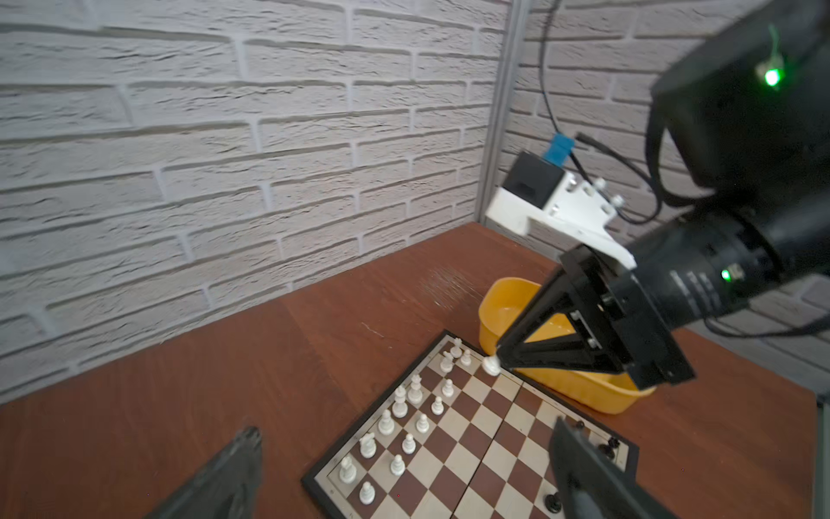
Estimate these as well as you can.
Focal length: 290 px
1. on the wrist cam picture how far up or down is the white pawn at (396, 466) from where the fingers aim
Nudge it 246 mm down.
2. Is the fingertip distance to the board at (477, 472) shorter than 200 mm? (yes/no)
no
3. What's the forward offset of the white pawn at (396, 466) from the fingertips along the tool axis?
142 mm along the approach axis.
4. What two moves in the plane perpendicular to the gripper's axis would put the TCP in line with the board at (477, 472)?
Move 82 mm right and 256 mm down.
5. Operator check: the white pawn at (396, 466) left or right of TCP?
For the white pawn at (396, 466), it's left.
